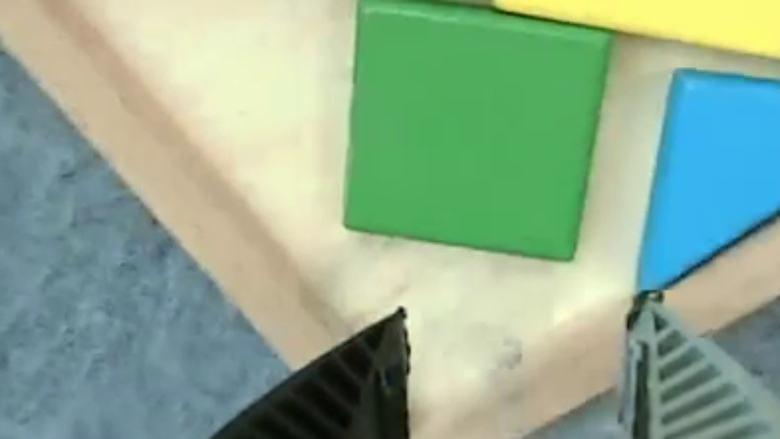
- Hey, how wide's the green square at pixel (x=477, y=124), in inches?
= 1.4
